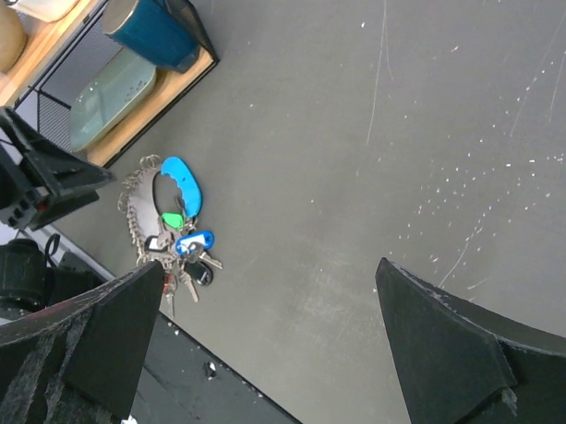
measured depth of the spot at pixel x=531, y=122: 29.1 cm.
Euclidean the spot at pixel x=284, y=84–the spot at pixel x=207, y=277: 25.2 cm.
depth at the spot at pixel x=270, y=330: 35.9 cm.
